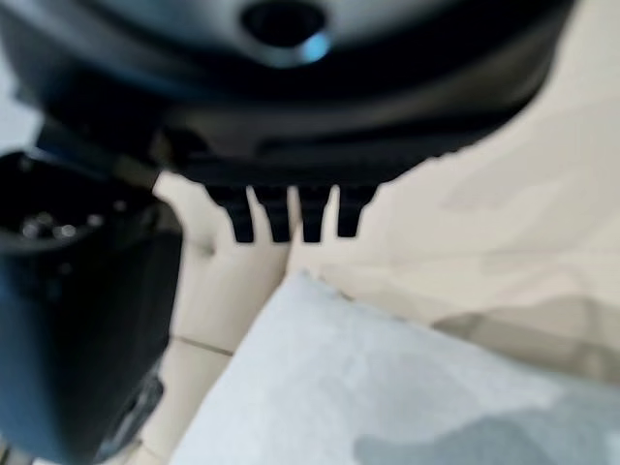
### Estimate depth: the point at (584, 335).
approximately 0.222 m

### Estimate depth: the point at (525, 324).
approximately 0.257 m

### Estimate depth: the point at (520, 415).
approximately 0.156 m

